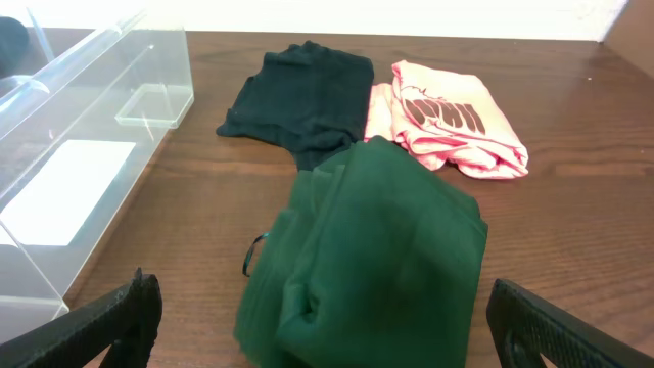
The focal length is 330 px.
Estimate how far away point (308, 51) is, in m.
0.423
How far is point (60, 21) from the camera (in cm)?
54.1
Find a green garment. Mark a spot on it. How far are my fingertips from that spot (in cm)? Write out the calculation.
Where the fingertips would meet: at (323, 304), depth ≈ 9.5 cm
Green garment: at (358, 301), depth ≈ 17.0 cm
Forward = object depth - fingertip depth = 17.0 - 9.5 = 7.5 cm
Right of the fingertips ≈ 1.8 cm
Down from the fingertips ≈ 2.6 cm
Straight-line distance = √(forward² + right² + down²) = √(7.5² + 1.8² + 2.6²) = 8.1 cm
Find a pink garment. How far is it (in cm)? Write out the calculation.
Location: (434, 112)
Edge pixels: (369, 105), (515, 135)
Apparent span = √((515 - 369)² + (135 - 105)²) = 149 px
Actual span ≈ 15.6 cm
Distance = focal length × actual span / apparent span = 330 × 15.6 / 149 = 34.6 cm
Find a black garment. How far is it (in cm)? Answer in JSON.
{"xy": [298, 110], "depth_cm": 36.3}
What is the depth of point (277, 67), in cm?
39.6
